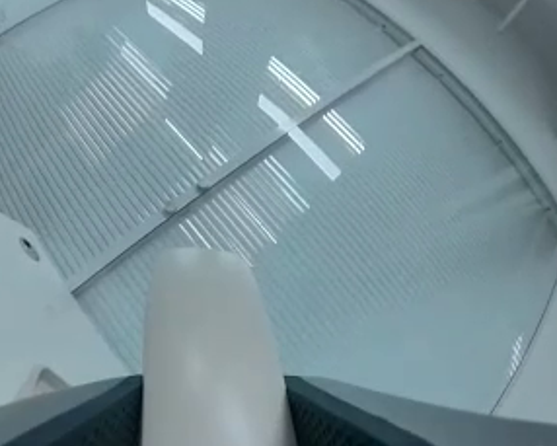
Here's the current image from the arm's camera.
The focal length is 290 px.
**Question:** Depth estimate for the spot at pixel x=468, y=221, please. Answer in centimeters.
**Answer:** Around 96.2 centimeters

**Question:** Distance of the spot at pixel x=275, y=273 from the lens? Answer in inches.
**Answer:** Around 29.3 inches

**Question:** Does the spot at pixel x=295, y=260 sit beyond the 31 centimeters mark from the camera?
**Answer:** Yes

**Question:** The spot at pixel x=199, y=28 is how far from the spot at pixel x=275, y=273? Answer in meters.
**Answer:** Around 0.912 meters

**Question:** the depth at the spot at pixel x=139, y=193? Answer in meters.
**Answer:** Around 0.703 meters

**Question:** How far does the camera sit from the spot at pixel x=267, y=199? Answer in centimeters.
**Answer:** Around 80.1 centimeters

